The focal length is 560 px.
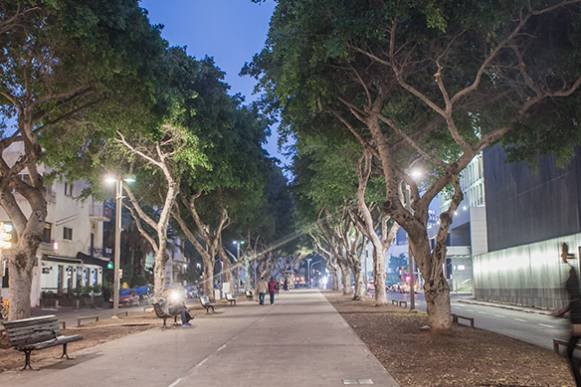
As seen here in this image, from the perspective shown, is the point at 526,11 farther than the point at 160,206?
No

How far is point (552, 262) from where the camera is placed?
97.7 ft

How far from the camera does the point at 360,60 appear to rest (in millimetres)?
15873

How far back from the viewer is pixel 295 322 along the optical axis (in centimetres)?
2002

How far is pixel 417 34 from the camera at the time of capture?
13.8 meters

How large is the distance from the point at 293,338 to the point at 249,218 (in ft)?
85.7

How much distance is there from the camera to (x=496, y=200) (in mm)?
43681

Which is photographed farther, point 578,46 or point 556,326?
point 556,326

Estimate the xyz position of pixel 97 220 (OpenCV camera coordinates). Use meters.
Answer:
(-19.07, 2.68, 54.54)

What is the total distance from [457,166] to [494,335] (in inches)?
180

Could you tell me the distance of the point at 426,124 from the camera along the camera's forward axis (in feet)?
58.7

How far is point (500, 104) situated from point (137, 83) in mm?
10240

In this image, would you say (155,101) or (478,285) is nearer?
(155,101)

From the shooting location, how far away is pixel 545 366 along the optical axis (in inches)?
384

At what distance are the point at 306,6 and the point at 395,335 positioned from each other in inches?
342

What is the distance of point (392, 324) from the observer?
17.9 m

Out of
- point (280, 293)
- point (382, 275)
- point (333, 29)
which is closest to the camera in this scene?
point (333, 29)

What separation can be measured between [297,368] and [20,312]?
8.37 meters

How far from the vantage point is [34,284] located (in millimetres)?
40284

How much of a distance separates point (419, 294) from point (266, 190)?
73.1 feet

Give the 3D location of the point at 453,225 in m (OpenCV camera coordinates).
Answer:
(19.96, 3.95, 68.70)

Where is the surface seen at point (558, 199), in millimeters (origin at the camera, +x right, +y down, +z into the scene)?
(15210, 361, 31939)

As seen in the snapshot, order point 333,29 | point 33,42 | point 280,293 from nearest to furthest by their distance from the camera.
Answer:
point 333,29 → point 33,42 → point 280,293
